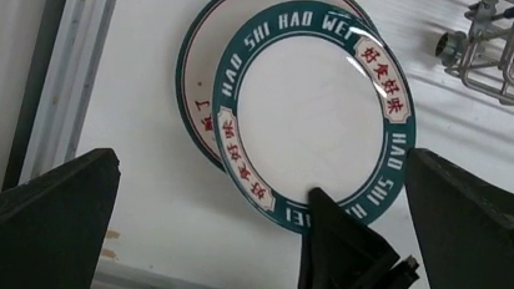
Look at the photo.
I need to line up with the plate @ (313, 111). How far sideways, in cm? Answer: Around 3.9 cm right.
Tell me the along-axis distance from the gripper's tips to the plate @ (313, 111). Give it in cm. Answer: Around 18.3 cm forward.
